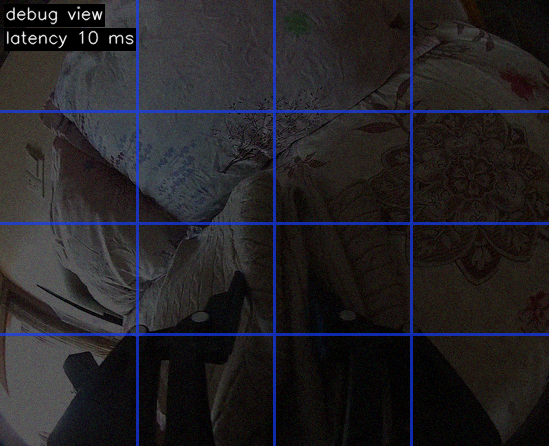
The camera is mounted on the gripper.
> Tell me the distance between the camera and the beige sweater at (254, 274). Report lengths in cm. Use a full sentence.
The beige sweater at (254, 274) lies at roughly 11.0 cm from the camera.
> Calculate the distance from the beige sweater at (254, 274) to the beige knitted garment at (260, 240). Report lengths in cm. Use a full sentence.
The direct distance between the beige sweater at (254, 274) and the beige knitted garment at (260, 240) works out to 2.0 cm.
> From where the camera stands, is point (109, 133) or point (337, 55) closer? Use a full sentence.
Of point (109, 133) and point (337, 55), nearest the camera position is point (337, 55).
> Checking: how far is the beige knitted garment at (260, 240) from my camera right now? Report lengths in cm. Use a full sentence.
The z-distance from the camera to the beige knitted garment at (260, 240) is 11.9 cm.
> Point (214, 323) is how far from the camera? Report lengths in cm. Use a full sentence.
Seen from the camera, point (214, 323) lies at a depth of 7.7 cm.
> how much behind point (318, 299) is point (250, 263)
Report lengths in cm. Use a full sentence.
Point (250, 263) sits deeper in the scene than point (318, 299), by 2.3 cm.
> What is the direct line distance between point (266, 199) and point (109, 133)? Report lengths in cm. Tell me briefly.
From point (266, 199) to point (109, 133) it is 22.0 cm.
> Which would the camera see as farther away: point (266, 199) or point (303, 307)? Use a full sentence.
When point (266, 199) and point (303, 307) are compared by camera distance, the farther is point (266, 199).
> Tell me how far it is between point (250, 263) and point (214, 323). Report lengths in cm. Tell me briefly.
The distance separating point (250, 263) and point (214, 323) is roughly 4.2 cm.
